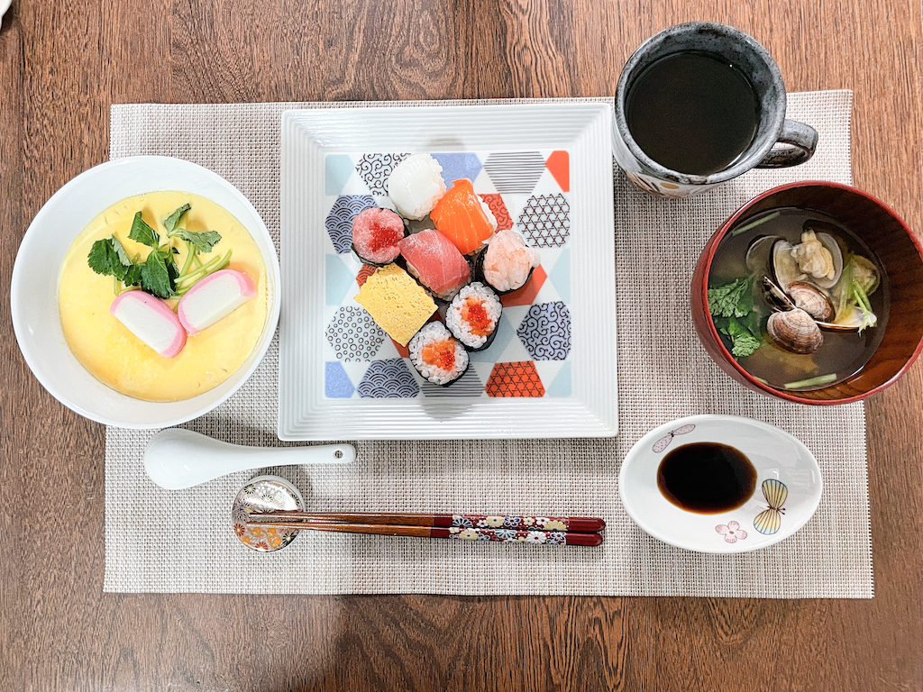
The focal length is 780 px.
The true width of the white bowl at 49,267 is 0.144 m.
At full length, the woven placemat at 497,467 measures close to 0.460 m.
From the image, the width of the square ceramic plate at 536,317 is estimated at 0.219 m.
The span of the white ceramic spoon at 225,458 along its longest direction is 0.125 m.
In real life, the wooden chopstick at 437,532 is about 0.208 m long.
